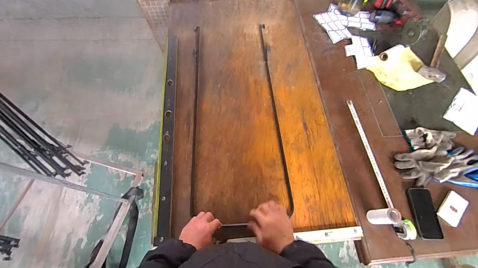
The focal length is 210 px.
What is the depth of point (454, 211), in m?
0.690
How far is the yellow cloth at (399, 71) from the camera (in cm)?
94.4
